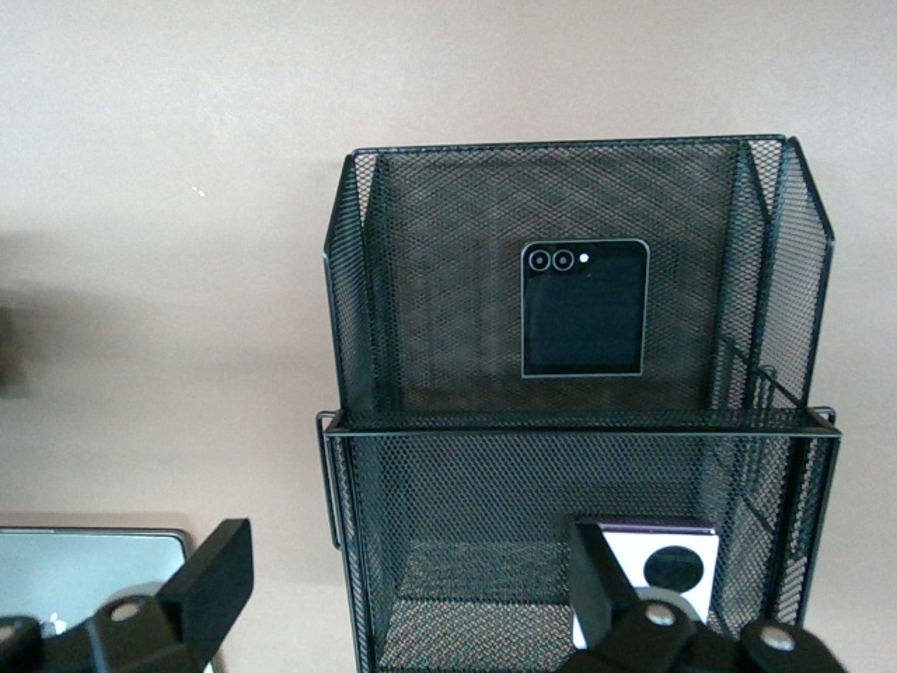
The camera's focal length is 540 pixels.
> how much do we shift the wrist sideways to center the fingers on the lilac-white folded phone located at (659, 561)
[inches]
4.9in to the right
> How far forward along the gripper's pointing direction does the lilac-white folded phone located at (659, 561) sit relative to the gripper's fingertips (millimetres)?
~118mm
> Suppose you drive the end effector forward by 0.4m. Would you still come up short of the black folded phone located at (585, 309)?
nope
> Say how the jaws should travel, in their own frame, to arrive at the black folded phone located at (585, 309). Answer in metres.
0.089m to the right, 0.059m up and 0.155m forward
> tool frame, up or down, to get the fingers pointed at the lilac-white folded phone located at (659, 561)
down
